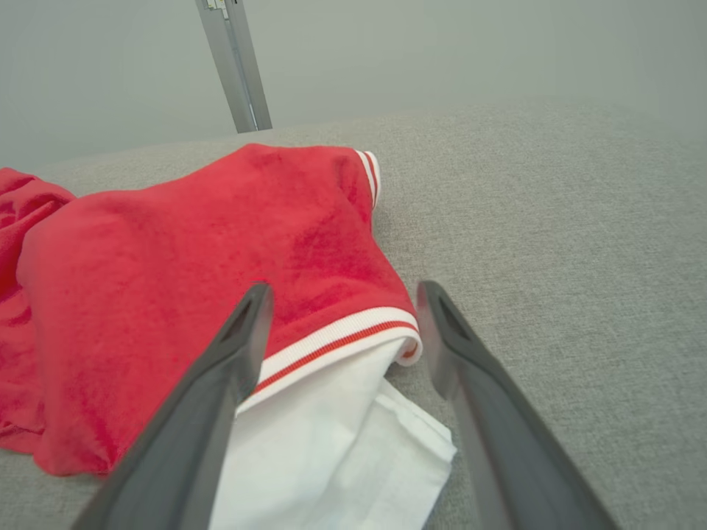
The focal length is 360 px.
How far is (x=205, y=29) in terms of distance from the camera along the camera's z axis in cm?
53.0

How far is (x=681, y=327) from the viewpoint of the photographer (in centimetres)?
17.3

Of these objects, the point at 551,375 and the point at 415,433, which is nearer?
the point at 415,433

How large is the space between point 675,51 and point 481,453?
84.8 centimetres

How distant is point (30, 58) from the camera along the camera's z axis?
0.54 metres

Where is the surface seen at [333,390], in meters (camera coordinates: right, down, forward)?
(-0.008, 0.046, 0.134)

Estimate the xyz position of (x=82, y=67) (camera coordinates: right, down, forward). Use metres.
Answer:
(-0.443, -0.325, 0.552)

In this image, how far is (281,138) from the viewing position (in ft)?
1.18

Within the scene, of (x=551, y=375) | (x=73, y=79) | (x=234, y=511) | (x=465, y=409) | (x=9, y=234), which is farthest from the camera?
(x=73, y=79)

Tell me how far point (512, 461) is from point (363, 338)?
0.250ft

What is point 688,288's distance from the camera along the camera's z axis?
18.8 cm

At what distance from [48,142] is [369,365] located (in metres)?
0.82

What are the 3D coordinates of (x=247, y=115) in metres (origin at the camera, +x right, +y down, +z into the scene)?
(-0.186, -0.263, 0.626)

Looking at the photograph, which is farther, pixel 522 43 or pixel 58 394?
pixel 522 43

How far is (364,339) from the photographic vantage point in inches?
5.31

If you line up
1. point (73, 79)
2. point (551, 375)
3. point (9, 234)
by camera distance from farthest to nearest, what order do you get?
point (73, 79) > point (9, 234) > point (551, 375)

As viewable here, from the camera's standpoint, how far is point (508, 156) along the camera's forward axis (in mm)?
290

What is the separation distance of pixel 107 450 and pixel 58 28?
2.237 feet

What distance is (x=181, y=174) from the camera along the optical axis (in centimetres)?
31.1

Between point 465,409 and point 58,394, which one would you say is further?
point 58,394

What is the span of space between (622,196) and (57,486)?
34.8 centimetres

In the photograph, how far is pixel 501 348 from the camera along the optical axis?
16.9 cm
